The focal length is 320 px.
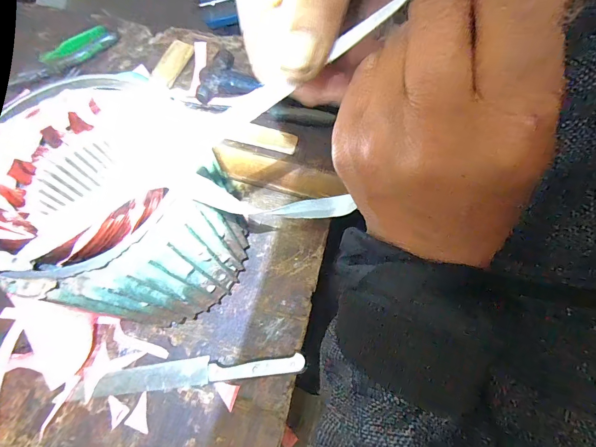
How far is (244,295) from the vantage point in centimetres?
42.8

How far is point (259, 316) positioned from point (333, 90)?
32.0cm

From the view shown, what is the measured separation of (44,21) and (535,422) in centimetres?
90.7

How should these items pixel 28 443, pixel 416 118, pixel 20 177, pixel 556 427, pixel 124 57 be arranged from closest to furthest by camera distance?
pixel 416 118 < pixel 556 427 < pixel 20 177 < pixel 28 443 < pixel 124 57

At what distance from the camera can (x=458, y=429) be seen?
17.9 centimetres

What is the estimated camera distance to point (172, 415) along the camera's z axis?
0.38 meters

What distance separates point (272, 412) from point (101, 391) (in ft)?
0.66

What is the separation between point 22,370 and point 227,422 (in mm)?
257

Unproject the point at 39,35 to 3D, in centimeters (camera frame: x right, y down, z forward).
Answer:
(-48.3, -35.2, 60.6)

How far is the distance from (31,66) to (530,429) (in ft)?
2.67

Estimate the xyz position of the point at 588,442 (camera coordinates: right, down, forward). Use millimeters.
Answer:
(145, 110, 162)

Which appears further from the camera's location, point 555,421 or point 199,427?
point 199,427

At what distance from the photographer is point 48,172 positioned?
0.892 ft

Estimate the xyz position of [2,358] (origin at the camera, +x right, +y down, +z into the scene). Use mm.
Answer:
(-359, 164, 393)

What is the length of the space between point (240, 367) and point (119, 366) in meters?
0.15

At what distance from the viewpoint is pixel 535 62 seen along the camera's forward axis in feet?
0.31

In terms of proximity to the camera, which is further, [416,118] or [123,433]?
[123,433]

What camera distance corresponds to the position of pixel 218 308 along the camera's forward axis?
1.382ft

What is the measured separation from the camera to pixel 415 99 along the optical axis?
11.2 centimetres

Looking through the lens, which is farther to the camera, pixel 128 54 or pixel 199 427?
pixel 128 54

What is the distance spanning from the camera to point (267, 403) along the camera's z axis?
1.245ft

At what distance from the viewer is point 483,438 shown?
6.85 inches

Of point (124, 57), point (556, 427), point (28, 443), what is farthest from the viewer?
point (124, 57)
